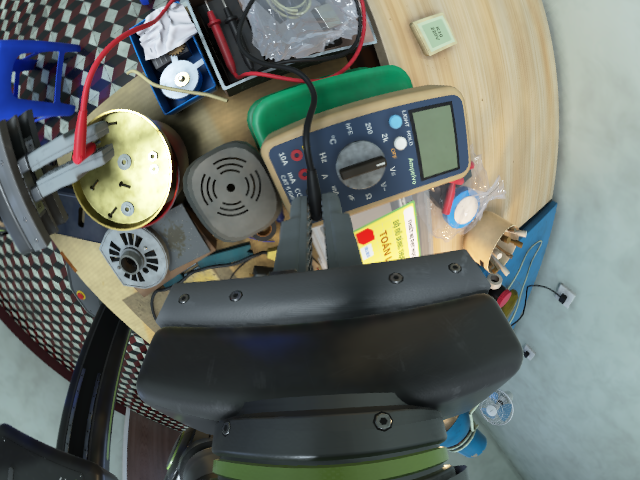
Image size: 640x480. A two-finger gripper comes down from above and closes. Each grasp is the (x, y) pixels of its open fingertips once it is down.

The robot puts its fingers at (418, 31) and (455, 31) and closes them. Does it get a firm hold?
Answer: No

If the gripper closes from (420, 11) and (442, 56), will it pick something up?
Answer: Yes

